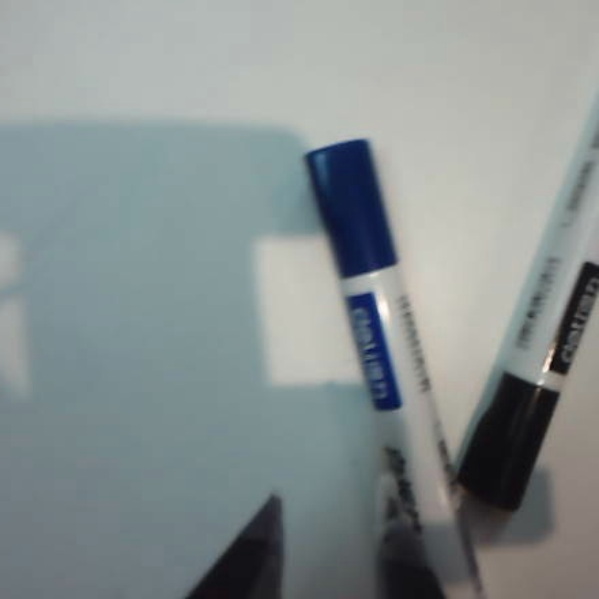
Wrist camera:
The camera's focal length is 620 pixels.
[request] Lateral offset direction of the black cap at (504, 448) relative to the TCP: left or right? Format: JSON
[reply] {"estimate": "right"}
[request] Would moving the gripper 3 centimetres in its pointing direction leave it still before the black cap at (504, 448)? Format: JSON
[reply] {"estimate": true}
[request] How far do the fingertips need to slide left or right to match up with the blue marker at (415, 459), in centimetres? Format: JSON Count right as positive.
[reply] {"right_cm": 1.4}
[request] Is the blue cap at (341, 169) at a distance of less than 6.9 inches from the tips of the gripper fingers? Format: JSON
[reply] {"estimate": true}
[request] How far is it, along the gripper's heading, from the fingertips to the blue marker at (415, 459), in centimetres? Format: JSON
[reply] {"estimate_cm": 4.6}
